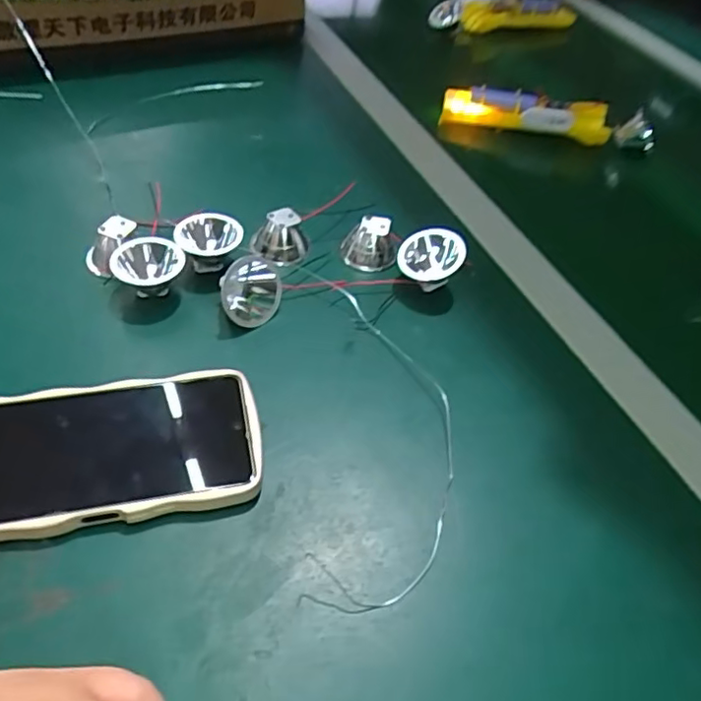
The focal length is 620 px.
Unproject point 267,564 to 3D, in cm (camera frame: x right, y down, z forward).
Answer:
(-4.0, 10.3, 29.6)

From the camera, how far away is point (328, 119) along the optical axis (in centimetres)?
54.5

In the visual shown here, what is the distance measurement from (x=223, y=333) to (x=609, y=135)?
1.412ft

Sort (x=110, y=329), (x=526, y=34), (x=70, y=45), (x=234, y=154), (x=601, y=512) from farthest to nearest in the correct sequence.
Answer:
(x=526, y=34) → (x=70, y=45) → (x=234, y=154) → (x=110, y=329) → (x=601, y=512)

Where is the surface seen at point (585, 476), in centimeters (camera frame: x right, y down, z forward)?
(13.2, 7.1, 34.8)

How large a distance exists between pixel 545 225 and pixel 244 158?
323 mm

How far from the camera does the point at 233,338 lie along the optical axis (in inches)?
15.41

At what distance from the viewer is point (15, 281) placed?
1.354 ft

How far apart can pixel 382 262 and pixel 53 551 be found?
0.278m

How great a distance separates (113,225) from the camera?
41.4 cm

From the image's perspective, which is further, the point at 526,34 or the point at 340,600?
the point at 526,34

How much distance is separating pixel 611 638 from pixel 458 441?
12.1cm

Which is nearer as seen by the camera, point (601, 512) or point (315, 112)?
point (601, 512)

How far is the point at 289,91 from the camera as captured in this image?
58.5 centimetres

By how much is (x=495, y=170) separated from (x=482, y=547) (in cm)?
43.1

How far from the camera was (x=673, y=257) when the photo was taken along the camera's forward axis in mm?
639

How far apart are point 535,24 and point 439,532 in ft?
2.273

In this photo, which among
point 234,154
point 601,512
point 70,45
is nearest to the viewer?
point 601,512

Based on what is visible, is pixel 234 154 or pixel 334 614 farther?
pixel 234 154

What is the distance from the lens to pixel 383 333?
0.402 m

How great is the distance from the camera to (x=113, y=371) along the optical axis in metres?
0.359

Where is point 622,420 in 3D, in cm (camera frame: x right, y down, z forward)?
(16.3, 4.2, 37.0)

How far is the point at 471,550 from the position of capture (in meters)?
0.310
